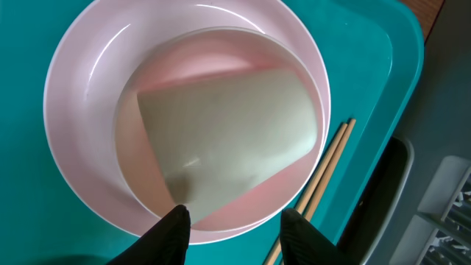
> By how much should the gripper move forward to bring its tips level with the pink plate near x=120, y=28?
About 0.084 meters along the axis.
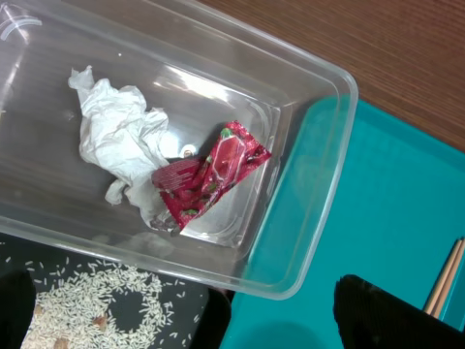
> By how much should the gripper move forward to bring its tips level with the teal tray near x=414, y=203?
About 0.261 meters along the axis.
